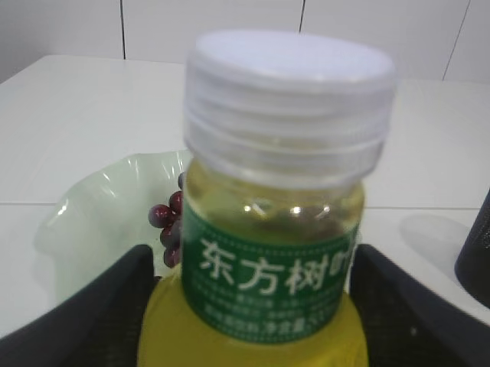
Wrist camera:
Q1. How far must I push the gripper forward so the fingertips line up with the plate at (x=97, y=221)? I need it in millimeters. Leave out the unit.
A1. 157

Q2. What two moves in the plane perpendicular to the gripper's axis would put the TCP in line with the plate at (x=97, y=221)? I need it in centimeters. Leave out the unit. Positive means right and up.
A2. (-11.8, -6.9)

